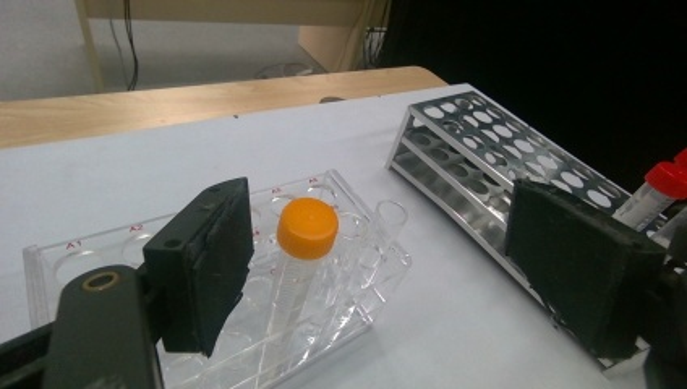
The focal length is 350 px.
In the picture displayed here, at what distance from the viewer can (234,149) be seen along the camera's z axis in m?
0.33

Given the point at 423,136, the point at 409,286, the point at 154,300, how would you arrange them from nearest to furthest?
the point at 154,300, the point at 409,286, the point at 423,136

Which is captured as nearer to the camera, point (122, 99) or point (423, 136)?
point (423, 136)

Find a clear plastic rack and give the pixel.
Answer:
[99,250]

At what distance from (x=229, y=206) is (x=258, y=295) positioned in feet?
0.28

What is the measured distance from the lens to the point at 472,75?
122.7 cm

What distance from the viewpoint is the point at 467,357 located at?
0.762 feet

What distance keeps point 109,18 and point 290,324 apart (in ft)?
4.80

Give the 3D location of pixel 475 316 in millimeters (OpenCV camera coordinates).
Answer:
(97, 89, 256)

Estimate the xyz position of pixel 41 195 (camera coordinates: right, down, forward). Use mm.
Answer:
(-212, 1, 245)

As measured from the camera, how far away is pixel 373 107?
17.54 inches

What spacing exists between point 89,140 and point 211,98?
151 mm

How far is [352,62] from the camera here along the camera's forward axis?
181.9 cm

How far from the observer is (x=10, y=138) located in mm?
300

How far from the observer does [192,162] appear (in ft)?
0.99

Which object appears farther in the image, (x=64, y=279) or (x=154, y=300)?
(x=64, y=279)

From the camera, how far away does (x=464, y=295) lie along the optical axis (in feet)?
0.88

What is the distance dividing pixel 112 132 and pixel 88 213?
12.6 centimetres
